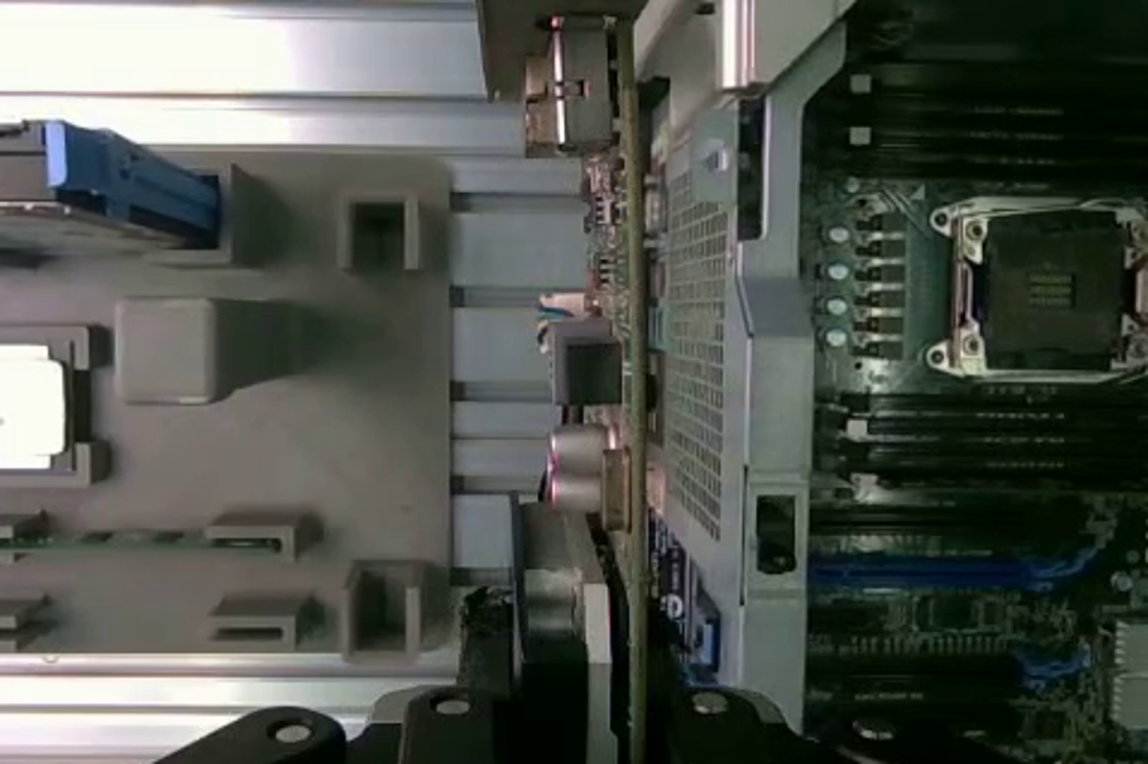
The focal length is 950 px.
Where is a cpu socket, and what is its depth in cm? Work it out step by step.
Location: (1050, 275)
Opposite edges: (1041, 381), (1048, 199)
Span in the image = √((1048 − 1041)² + (381 − 199)²) = 182 px
Real span ≈ 7.4 cm
Distance = focal length × real span ÷ span in the image = 950 × 7.4 ÷ 182 = 38.6 cm
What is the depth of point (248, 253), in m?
0.368
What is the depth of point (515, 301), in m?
0.398
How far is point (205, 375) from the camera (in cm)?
25.1
